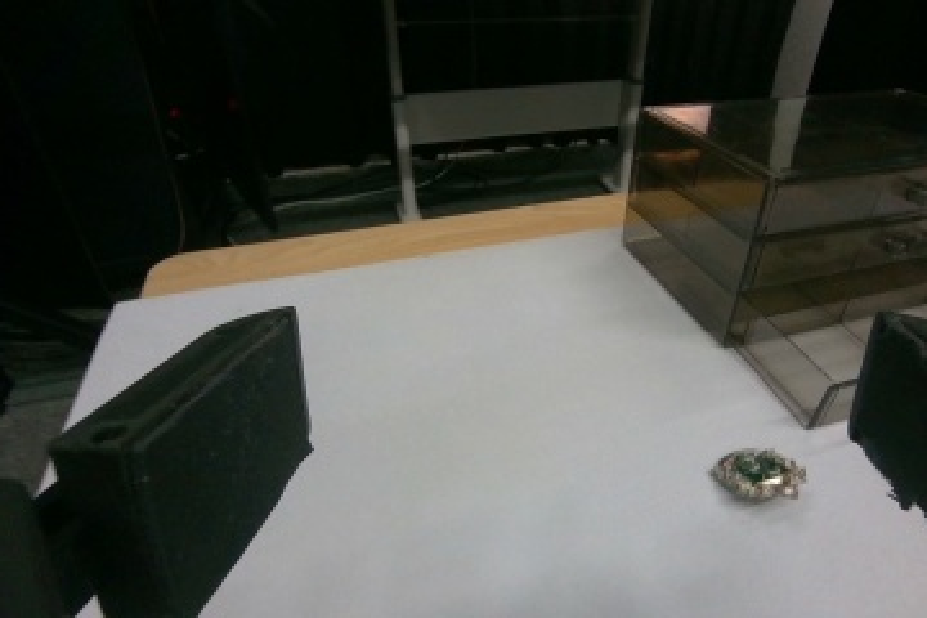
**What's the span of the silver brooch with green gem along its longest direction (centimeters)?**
about 3.7 centimetres

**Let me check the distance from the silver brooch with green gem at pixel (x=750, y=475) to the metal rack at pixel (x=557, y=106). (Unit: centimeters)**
about 171.3 centimetres

